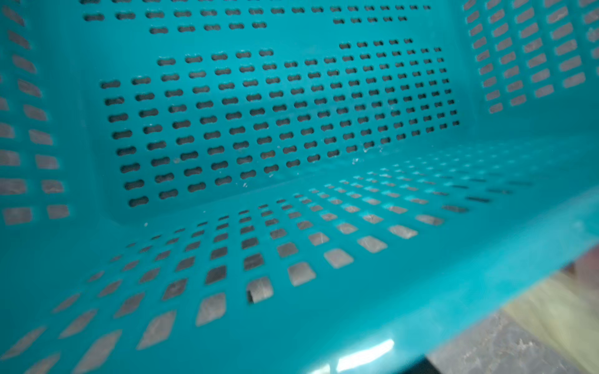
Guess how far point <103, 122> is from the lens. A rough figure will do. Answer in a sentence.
The depth is 114 mm.
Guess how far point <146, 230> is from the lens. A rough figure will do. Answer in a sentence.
The depth is 115 mm.
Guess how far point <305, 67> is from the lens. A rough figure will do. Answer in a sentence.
The depth is 149 mm.
